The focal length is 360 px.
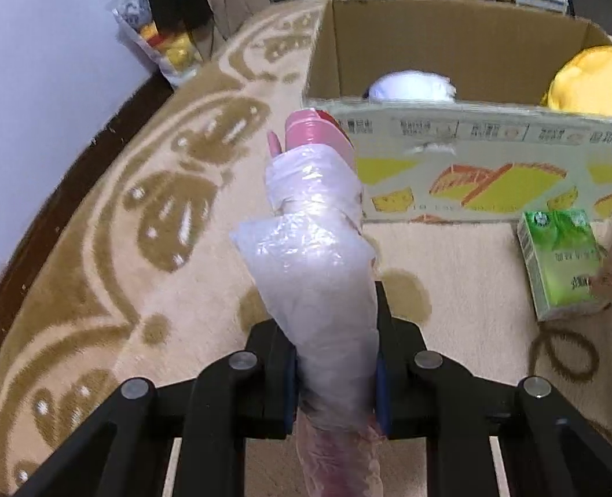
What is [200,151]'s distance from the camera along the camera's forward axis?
13.11 inches

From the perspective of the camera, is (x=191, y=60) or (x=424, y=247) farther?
(x=191, y=60)

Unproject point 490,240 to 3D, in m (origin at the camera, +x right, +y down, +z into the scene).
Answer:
(0.133, -0.003, 0.235)

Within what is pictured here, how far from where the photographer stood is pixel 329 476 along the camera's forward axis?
0.09 meters

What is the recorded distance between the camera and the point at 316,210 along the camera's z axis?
0.10 metres

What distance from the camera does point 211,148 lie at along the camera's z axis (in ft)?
1.09

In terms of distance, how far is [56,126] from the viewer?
2.816 feet

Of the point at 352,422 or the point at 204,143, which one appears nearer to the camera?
the point at 352,422

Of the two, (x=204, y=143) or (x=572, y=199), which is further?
(x=204, y=143)

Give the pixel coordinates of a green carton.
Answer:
[563, 264]

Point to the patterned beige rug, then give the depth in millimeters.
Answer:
(155, 264), 275 millimeters

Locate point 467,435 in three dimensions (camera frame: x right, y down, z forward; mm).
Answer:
(29, 37, 56)

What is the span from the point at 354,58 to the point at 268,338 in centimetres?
27.3

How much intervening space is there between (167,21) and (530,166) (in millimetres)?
1130

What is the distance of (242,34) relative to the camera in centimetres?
50.8

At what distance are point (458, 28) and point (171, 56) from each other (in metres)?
1.08

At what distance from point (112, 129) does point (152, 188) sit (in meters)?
0.99

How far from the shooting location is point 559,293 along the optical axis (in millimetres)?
178

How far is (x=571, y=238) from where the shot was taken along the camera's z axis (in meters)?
0.19
